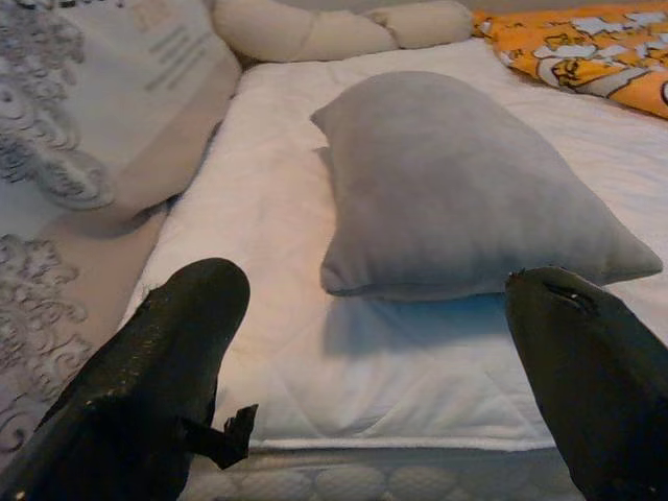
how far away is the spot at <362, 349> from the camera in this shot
392 millimeters from the camera.
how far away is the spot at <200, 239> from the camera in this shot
525 millimeters from the camera.
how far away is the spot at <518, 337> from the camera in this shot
95 millimeters from the camera.
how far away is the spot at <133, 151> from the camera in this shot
552 millimeters from the camera.
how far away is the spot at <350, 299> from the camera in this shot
428 millimeters from the camera.
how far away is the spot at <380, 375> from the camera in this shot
379 millimeters from the camera.
